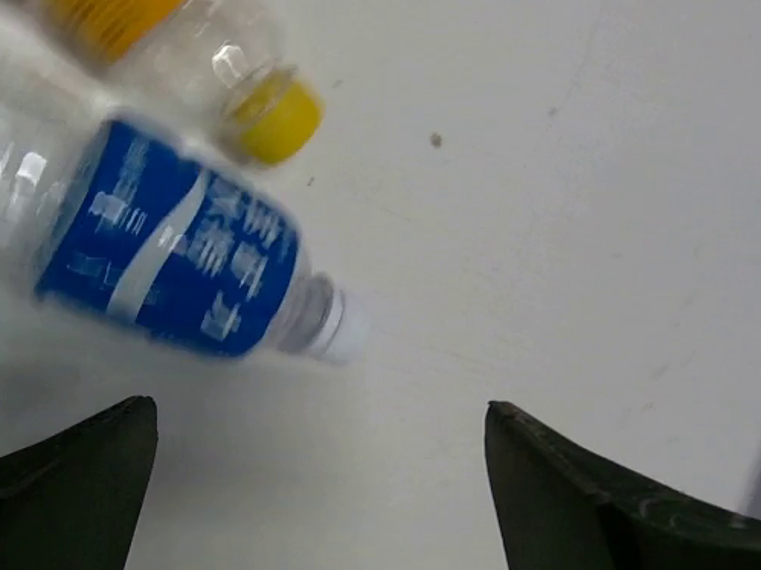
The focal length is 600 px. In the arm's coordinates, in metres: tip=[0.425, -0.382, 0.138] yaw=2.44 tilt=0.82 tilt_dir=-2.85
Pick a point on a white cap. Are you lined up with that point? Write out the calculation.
White cap: pixel (339, 345)
Spot straight below the gripper: (235, 360)
Error right in the image: about 0.045 m
Error up in the image: about -0.002 m
Image right, in the arm's axes = (cos(yaw), sin(yaw)) = (cos(2.44), sin(2.44)) = (-0.764, 0.645)
Image up, in the arm's axes = (-sin(yaw), cos(yaw)) = (-0.645, -0.764)
Move = error right * image right + error up * image up = 0.045 * (-0.764, 0.645) + (-0.002) * (-0.645, -0.764) = (-0.033, 0.031) m
Goal = tip + move = (0.425, -0.382) + (-0.033, 0.031) = (0.392, -0.351) m
Length of the move = sqrt((-0.033)^2 + 0.031^2) = 0.045 m
Lined up (within 0.02 m)? 0.045 >= 0.02, so no
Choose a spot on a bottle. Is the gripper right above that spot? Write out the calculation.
Bottle: pixel (70, 200)
Spot straight below the gripper: (235, 360)
Error right in the image: about -0.045 m
Error up in the image: about 0.052 m
Image right, in the arm's axes = (cos(yaw), sin(yaw)) = (cos(2.44), sin(2.44)) = (-0.764, 0.645)
Image up, in the arm's axes = (-sin(yaw), cos(yaw)) = (-0.645, -0.764)
Move = error right * image right + error up * image up = -0.045 * (-0.764, 0.645) + 0.052 * (-0.645, -0.764) = (0.001, -0.069) m
Goal = tip + move = (0.425, -0.382) + (0.001, -0.069) = (0.426, -0.451) m
Length of the move = sqrt(0.001^2 + (-0.069)^2) = 0.069 m
Lined up (within 0.02 m)? 0.069 >= 0.02, so no
